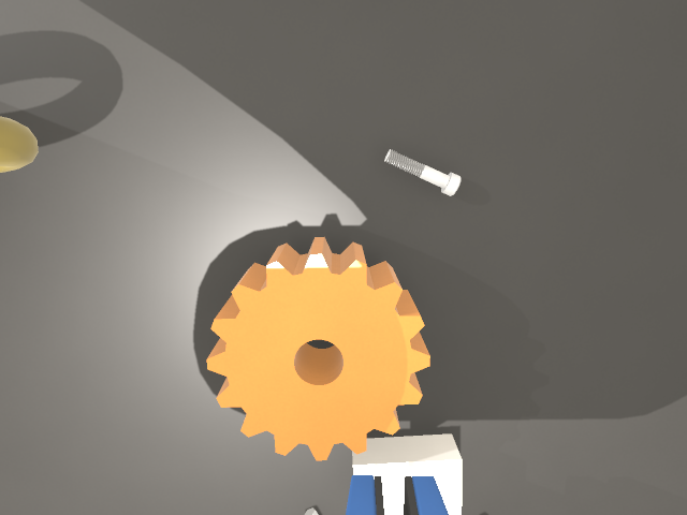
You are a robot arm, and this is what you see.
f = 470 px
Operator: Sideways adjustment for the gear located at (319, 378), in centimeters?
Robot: left: 1.9 centimeters
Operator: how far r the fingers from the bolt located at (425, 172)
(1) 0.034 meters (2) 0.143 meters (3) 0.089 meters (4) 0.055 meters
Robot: 3
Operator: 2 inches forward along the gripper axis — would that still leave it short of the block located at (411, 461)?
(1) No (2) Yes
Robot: 1
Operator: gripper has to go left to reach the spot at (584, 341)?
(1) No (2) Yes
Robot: 1
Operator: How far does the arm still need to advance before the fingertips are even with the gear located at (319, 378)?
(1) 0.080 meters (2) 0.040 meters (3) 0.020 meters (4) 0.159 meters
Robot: 3
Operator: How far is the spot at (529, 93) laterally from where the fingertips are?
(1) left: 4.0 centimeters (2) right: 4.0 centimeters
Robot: 2
